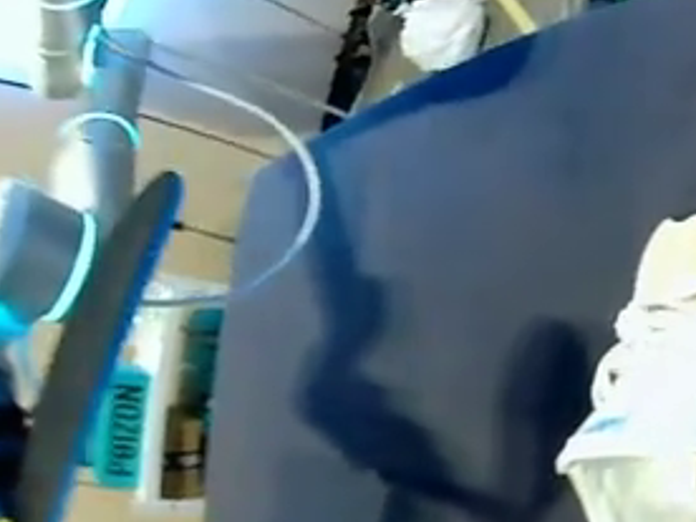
The surface at <152, 417> and the surface at <250, 203> are 934 millimeters apart.
The distance between the lens and the surface at <152, 417> is 1626 millimeters.
As the crow flies, the surface at <639, 61> to the surface at <533, 66> is 129 millimeters.
The range from the camera to the surface at <316, 452> is 660 millimeters.
Measured point to point, the surface at <397, 87> and the surface at <324, 6> are 750 millimeters apart.
Of the surface at <639, 61> and the surface at <533, 66>, the one farther from the camera is the surface at <533, 66>.
